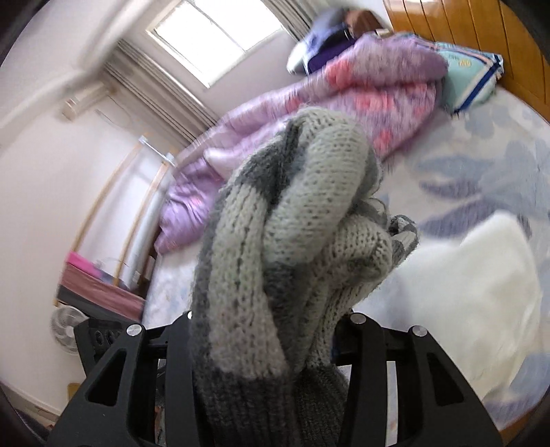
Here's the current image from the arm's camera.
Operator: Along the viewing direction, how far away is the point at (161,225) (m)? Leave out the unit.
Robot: 1.19
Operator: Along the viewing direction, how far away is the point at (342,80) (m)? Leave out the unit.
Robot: 0.51
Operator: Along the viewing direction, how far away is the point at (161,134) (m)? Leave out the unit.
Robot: 2.77
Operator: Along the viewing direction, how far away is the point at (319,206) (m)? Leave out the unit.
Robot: 0.07
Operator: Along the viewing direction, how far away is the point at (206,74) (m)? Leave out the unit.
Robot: 2.35
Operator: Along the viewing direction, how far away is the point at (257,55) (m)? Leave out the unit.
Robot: 2.12
